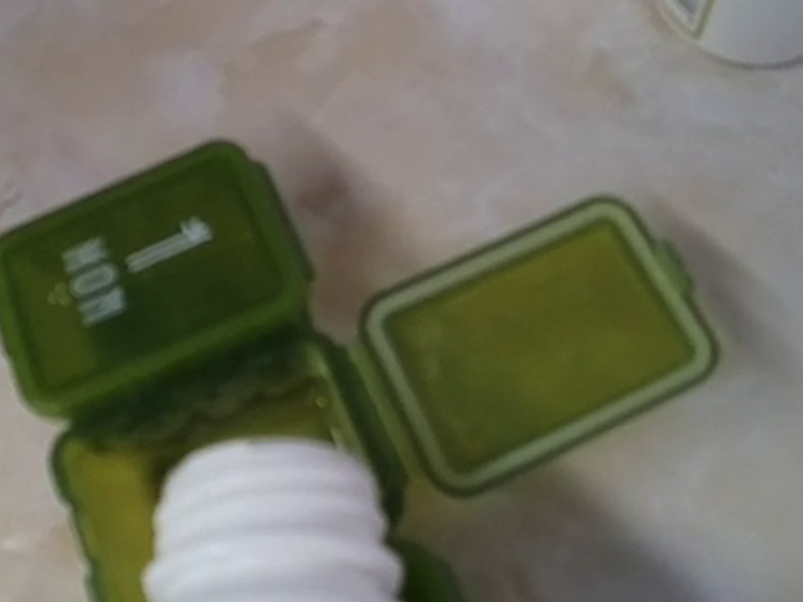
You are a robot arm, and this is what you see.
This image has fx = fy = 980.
Based on the image, is the lid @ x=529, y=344 more than 7 cm across?
a. Yes
b. No

b

Please say which way the lid must be moved horizontally for it to be centred in this photo.
a. right
b. left

b

